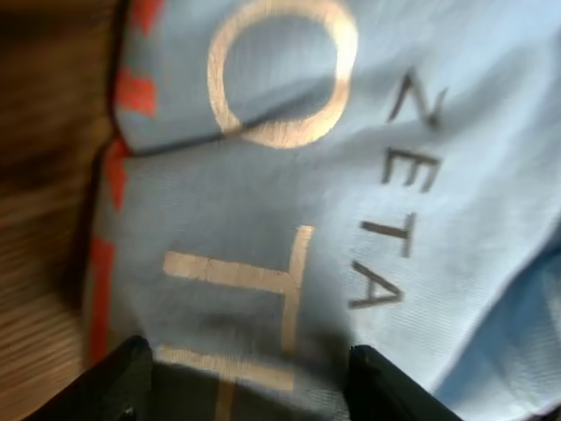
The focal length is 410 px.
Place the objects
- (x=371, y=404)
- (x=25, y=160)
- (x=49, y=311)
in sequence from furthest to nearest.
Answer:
(x=49, y=311)
(x=25, y=160)
(x=371, y=404)

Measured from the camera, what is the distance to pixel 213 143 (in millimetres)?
107

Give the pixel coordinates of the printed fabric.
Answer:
(376,153)

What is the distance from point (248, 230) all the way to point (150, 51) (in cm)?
5.1

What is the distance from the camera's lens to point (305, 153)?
111 mm

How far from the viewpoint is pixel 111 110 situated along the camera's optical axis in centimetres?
10.5

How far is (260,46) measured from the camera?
0.101m

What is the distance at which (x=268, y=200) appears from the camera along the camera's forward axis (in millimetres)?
109

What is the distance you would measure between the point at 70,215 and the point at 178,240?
3.5 cm

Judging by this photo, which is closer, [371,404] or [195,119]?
[371,404]

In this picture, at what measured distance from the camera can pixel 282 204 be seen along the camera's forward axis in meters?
0.110

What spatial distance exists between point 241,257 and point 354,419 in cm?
4.6

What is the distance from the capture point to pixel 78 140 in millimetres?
104

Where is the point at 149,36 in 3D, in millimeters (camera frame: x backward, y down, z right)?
(-96, -42, -32)

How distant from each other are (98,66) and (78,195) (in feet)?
0.118

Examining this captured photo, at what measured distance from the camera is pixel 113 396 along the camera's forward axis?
0.069m

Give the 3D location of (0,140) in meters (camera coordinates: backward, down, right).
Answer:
(-0.096, -0.017, -0.069)
